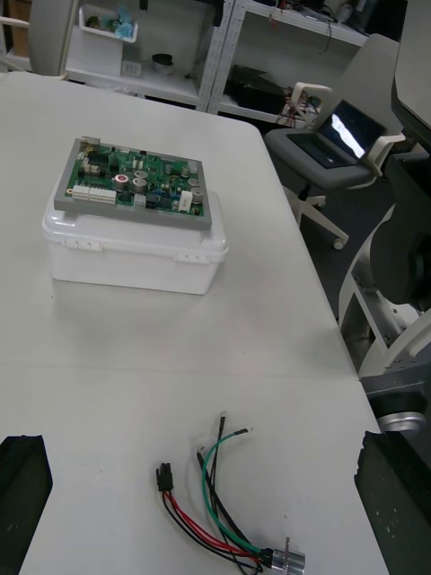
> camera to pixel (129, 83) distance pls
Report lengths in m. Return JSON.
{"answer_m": 2.554}
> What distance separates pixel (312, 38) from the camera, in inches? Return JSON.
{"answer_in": 106.5}
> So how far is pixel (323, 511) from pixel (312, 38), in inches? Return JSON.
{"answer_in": 127.7}
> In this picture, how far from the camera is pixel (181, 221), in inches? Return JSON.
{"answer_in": 17.7}
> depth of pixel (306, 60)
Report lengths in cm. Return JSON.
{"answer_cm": 282.4}
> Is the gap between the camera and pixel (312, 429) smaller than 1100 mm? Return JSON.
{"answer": true}
